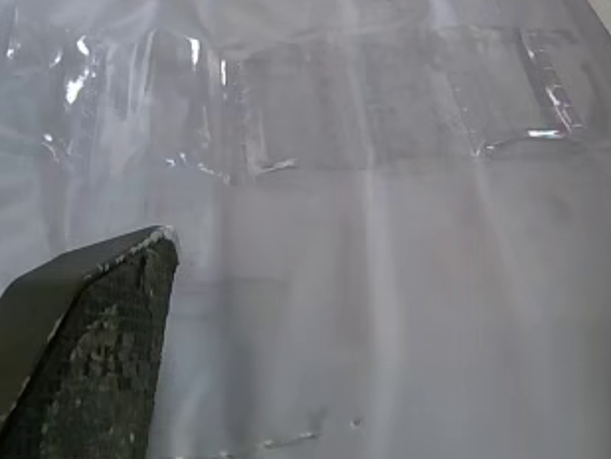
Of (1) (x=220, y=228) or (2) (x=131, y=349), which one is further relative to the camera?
(1) (x=220, y=228)

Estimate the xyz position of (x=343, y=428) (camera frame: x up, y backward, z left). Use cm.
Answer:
(-2.2, -9.0, -0.4)

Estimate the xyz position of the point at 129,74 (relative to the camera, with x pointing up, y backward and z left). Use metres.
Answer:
(0.026, -0.129, 0.029)

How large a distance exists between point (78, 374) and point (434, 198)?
57 millimetres

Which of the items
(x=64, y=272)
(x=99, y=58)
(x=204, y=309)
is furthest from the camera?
(x=99, y=58)

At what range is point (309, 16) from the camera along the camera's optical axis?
139mm

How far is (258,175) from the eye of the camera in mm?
116

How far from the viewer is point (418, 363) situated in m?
0.093

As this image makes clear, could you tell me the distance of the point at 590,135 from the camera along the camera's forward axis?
0.115 meters

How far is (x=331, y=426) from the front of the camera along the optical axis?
0.090m

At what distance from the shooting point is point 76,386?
0.232ft

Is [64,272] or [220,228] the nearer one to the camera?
[64,272]

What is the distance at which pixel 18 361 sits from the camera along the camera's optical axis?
66 mm

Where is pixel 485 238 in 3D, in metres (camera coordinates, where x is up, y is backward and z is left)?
(-0.001, -0.104, -0.024)

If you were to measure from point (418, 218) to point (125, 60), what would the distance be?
2.27 inches

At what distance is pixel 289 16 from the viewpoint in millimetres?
140

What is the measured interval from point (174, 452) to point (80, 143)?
0.051 m

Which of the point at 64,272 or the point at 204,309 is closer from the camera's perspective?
the point at 64,272

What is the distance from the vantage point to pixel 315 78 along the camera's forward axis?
0.128 m

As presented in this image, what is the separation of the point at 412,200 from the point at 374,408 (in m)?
0.032

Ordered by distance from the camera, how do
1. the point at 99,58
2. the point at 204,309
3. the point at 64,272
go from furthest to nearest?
1. the point at 99,58
2. the point at 204,309
3. the point at 64,272

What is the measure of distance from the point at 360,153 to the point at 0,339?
62 mm
